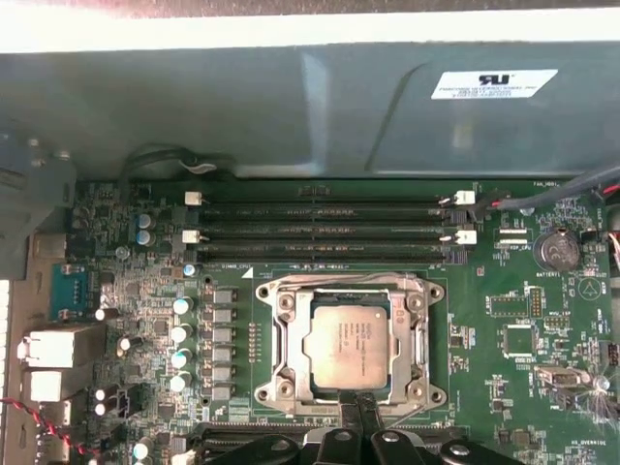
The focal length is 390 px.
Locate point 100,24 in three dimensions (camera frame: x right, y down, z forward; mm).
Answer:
(-39, -39, 70)

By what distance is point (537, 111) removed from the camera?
0.418 feet

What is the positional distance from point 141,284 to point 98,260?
29 millimetres

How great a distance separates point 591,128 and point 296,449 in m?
0.150

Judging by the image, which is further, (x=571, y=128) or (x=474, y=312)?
(x=474, y=312)

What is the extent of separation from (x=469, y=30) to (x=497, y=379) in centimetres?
19.3

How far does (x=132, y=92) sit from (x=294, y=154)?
0.080 meters

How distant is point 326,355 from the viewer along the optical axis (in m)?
0.202

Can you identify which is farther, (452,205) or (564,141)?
(452,205)

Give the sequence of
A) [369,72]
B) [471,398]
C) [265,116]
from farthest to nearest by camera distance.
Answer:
[471,398] → [265,116] → [369,72]

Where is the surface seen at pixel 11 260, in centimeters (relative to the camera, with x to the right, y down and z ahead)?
(-14.2, 1.1, 18.1)

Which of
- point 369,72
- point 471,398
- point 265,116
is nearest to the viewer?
point 369,72

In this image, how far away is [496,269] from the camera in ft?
0.690

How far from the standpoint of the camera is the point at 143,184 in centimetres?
22.0

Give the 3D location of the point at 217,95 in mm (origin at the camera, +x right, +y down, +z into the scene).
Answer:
(-30, -46, 124)

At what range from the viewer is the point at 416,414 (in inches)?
8.06

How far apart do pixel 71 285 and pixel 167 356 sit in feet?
0.219

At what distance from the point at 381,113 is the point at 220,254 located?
121 millimetres

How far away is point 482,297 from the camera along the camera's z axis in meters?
0.209

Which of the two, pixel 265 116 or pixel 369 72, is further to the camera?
pixel 265 116

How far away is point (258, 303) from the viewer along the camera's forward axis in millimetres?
213

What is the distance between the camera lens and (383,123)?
0.459 feet

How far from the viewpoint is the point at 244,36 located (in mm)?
69
